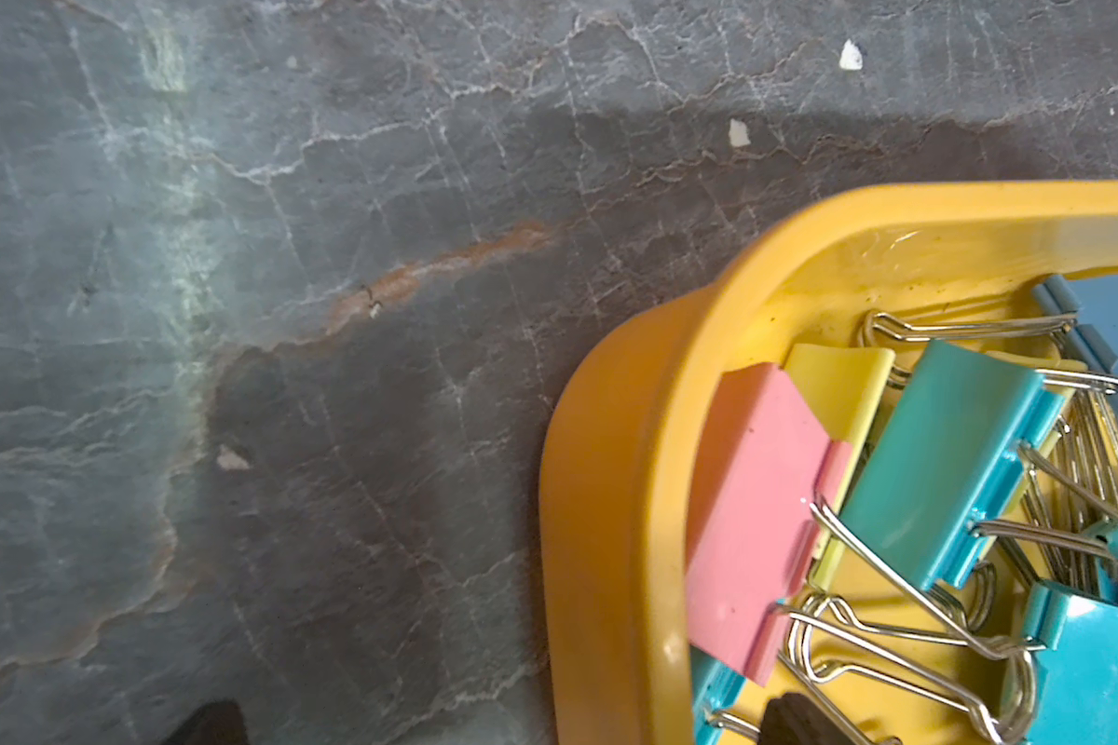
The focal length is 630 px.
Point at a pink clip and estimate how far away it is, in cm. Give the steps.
Pixel: (767, 456)
Edge pixels: (697, 647), (798, 391)
Size in pixels = √((798 − 697)² + (647 − 391)²) = 275 px
Real size ≈ 5.2 cm
Depth = focal length × real size ÷ size in pixels = 630 × 5.2 ÷ 275 = 11.9 cm
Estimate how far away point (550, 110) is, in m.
0.150
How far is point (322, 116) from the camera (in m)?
0.132
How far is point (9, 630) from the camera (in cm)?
11.1
